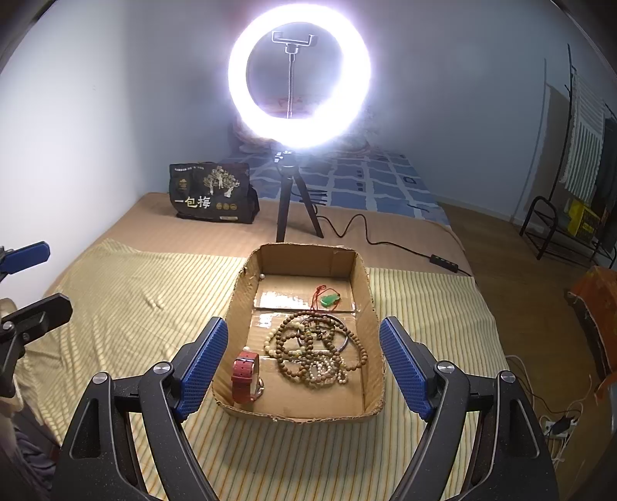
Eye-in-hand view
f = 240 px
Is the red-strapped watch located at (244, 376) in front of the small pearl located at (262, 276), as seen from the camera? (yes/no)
Yes
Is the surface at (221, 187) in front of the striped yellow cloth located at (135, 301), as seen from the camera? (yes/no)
No
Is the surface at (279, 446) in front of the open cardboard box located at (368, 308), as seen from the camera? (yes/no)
Yes
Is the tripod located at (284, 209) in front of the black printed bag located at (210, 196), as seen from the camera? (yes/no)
Yes
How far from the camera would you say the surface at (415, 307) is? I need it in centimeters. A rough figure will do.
35 cm, roughly.
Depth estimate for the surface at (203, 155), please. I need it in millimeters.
It's roughly 958 mm from the lens.
